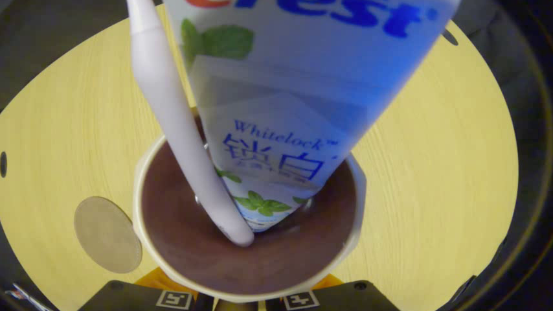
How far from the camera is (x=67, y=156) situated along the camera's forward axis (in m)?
0.134

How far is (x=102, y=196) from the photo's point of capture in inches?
5.35

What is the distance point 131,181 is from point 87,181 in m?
0.058

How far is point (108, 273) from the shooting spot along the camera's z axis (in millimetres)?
123

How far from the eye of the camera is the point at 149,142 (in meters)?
0.149

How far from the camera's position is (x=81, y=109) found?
142mm

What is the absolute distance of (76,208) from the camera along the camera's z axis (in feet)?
0.420

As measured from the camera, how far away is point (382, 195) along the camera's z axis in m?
0.163

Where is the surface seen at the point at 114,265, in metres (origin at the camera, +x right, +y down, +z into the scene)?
(-0.146, 0.125, 0.126)

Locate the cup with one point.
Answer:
[247, 270]

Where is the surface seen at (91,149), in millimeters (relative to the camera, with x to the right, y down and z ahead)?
(-173, -5, 140)

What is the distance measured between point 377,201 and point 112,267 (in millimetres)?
256

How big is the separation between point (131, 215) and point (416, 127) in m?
0.280

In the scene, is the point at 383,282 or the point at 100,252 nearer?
the point at 100,252

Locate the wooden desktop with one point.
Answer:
[438,170]

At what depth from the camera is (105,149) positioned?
0.466ft

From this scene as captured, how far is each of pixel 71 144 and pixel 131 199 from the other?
104 mm
